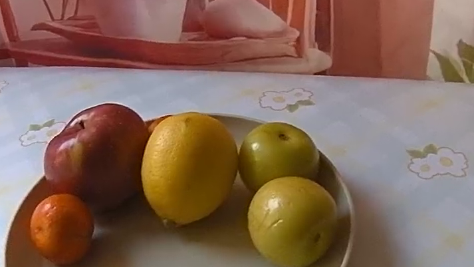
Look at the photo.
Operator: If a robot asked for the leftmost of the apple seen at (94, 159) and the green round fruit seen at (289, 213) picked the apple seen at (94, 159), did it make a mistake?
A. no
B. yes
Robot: A.
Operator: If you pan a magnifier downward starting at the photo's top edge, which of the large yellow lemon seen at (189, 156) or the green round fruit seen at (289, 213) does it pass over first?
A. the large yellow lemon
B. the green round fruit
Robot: A.
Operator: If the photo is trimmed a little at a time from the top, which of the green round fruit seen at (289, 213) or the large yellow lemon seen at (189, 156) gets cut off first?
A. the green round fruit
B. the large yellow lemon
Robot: B.
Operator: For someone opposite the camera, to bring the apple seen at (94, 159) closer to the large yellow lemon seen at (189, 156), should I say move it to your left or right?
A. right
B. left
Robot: B.
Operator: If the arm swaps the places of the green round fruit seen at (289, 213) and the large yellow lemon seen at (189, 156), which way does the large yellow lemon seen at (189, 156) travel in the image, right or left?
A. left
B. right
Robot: B.
